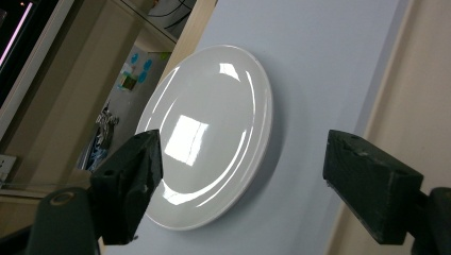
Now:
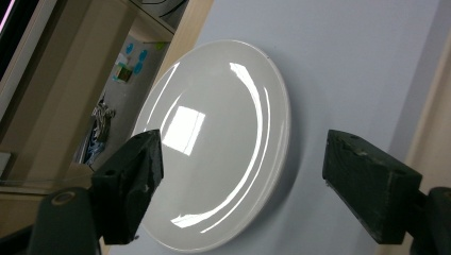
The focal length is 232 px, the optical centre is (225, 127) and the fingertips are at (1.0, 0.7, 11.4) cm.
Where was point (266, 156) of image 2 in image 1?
[249, 148]
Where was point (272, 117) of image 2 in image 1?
[257, 114]
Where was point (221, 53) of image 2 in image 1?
[217, 57]
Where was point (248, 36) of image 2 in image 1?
[242, 42]
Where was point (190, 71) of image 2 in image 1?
[189, 74]
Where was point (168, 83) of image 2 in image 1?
[169, 85]
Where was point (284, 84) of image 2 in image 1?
[269, 83]
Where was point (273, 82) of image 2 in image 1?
[260, 82]
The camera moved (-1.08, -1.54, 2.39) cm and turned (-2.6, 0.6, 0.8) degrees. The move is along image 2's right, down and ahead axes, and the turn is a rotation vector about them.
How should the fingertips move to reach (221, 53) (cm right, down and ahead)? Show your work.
Match in image 1: (217, 57)
Lens distortion: small
Without the rotation = (217, 57) rotated by (2.6, -0.6, -0.8) degrees = (213, 45)
Disparity in x = 213 − 221 = -8 px, too small to triangulate
Estimated depth ≈ 24.2 cm
Right of the camera = (x − centre x) × depth / focal length = (221 − 225) × 24.2 / 232 = -0.4 cm
Down from the camera = (y − centre y) × depth / focal length = (53 − 127) × 24.2 / 232 = -7.7 cm
Offset = (right, down, depth) − fingertips = (-0.4, -7.7, 24.2) − (1.0, 0.7, 11.4) = (-1.4, -8.4, 12.8) cm
Between the fingers? no
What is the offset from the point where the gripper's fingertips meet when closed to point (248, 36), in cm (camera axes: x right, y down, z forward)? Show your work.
Match in image 1: (242, 42)
Lens distortion: small
Without the rotation = (242, 42) rotated by (2.6, -0.6, -0.8) degrees = (239, 30)
Disparity in x = 239 − 248 = -9 px, too small to triangulate
Estimated depth ≈ 24.3 cm
Right of the camera = (x − centre x) × depth / focal length = (248 − 225) × 24.3 / 232 = 2.4 cm
Down from the camera = (y − centre y) × depth / focal length = (36 − 127) × 24.3 / 232 = -9.5 cm
Offset = (right, down, depth) − fingertips = (2.4, -9.5, 24.3) − (1.0, 0.7, 11.4) = (1.4, -10.2, 12.9) cm
Between the fingers? no
